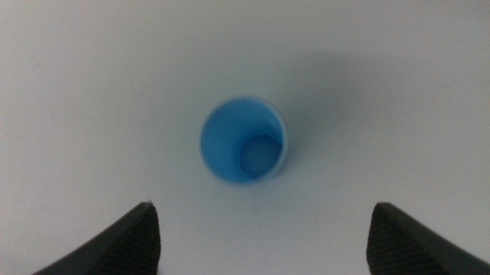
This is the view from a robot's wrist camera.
Query: How far do the arm's fingertips sit from the cup? Roughly is fine.
Result: about 22cm
